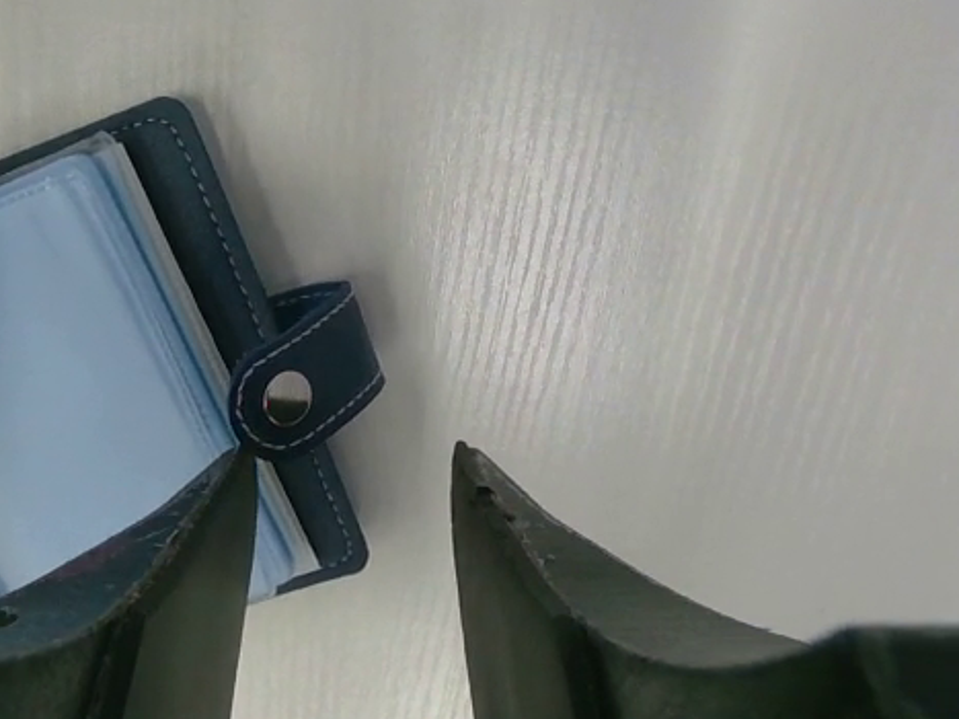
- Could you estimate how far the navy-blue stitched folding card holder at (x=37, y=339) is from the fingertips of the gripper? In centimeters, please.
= 6.3
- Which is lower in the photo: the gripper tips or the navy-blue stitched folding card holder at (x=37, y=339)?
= the gripper tips
